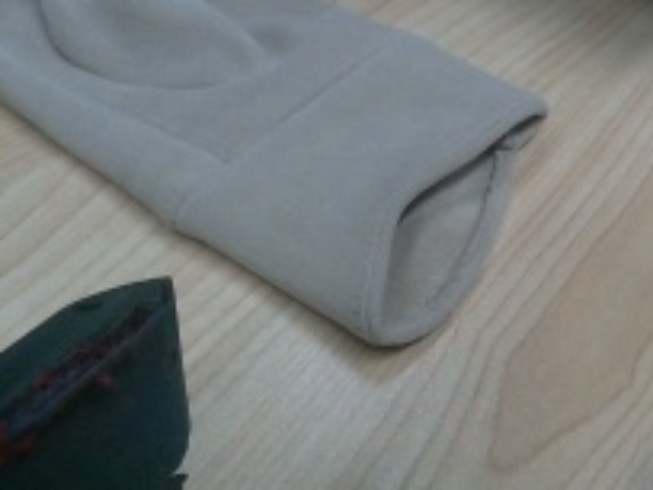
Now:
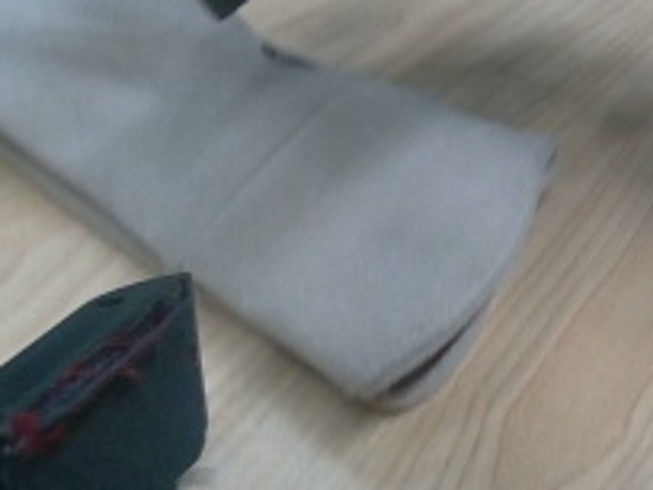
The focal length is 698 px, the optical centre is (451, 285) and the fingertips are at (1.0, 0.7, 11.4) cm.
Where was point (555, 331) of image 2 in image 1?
[561, 275]
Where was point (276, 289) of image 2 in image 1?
[272, 240]
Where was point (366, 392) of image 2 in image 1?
[365, 331]
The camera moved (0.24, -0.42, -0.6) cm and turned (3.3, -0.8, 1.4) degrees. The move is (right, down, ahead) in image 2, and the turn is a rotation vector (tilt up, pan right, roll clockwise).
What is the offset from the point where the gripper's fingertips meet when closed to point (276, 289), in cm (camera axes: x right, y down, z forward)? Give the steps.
In image 1: (272, 240)
Lens distortion: small
Corrected for the turn = (272, 240) rotated by (-3.3, 0.8, -1.4) degrees = (282, 285)
Disparity in x = 282 - 276 = 6 px, too small to triangulate
Depth by eye ≈ 15.8 cm
Right of the camera = (x - centre x) · depth / focal length = (276 - 451) · 15.8 / 698 = -4.0 cm
Down from the camera = (y - centre y) · depth / focal length = (289 - 285) · 15.8 / 698 = 0.1 cm
From the fingertips = (right, down, depth) - fingertips = (-4.0, 0.1, 15.8) - (1.0, 0.7, 11.4) = (-5.0, -0.6, 4.4) cm
If I closed now, would that point be between the fingertips? no
